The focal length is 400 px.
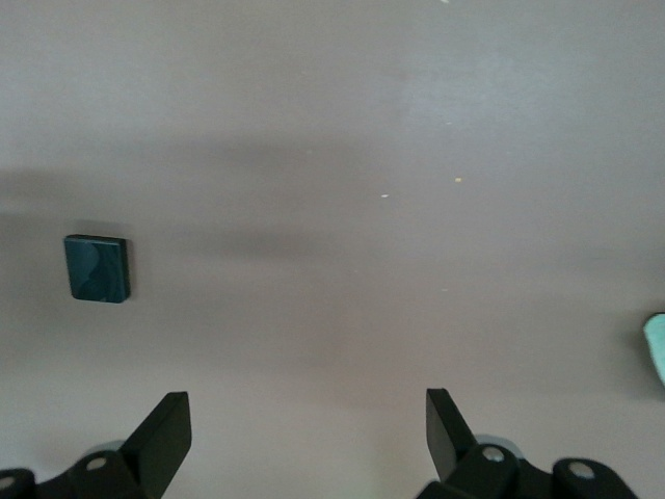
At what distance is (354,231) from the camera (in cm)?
47.3

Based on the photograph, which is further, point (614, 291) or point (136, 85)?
point (614, 291)

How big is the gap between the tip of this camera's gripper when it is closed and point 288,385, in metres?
0.407

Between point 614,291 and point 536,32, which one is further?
point 614,291

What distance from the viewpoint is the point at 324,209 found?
0.468 metres

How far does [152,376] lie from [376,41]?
51.6cm

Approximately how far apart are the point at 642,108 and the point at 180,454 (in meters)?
0.506

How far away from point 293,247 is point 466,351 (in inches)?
10.05

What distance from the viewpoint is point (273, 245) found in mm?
487

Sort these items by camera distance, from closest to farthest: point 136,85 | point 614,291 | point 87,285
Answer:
point 136,85, point 614,291, point 87,285

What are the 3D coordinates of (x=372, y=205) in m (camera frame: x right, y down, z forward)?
(0.043, -0.053, 0.463)

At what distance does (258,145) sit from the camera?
0.451 m

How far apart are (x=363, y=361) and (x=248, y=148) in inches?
11.89

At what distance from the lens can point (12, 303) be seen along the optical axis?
1.778ft

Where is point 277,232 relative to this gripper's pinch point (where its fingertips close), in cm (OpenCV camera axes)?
(-5.7, -8.2, 31.8)

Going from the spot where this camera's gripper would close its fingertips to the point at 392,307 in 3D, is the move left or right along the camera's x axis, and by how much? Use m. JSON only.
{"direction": "right", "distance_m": 0.082}

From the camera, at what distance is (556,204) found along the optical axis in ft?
1.461

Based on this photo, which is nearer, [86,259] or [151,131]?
[151,131]

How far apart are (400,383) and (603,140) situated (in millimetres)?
369

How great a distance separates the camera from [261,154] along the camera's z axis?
0.454 meters

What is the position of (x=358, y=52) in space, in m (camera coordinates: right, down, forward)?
(0.025, -0.205, 0.414)

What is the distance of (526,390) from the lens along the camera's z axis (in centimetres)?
52.2

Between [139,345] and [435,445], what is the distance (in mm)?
517

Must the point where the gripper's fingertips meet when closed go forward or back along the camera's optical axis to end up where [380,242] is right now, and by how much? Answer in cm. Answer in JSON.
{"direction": "forward", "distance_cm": 31.2}

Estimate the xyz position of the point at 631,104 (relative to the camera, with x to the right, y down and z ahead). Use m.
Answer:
(0.304, -0.150, 0.408)

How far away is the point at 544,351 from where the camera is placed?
19.78 inches

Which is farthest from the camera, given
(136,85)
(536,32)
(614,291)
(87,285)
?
(87,285)
